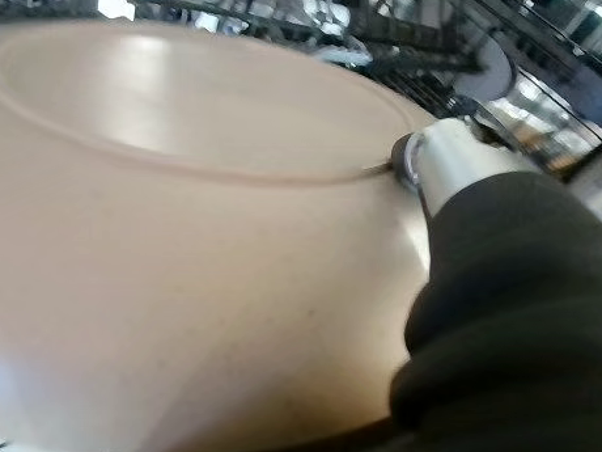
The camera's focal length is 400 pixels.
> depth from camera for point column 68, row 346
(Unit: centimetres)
6.9 centimetres
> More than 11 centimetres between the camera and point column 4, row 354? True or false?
False
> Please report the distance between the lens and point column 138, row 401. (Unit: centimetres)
6.8 centimetres
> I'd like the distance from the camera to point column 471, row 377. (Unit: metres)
0.050 metres
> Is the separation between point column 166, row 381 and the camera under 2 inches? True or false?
False
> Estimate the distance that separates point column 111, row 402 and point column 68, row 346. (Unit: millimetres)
12 millimetres
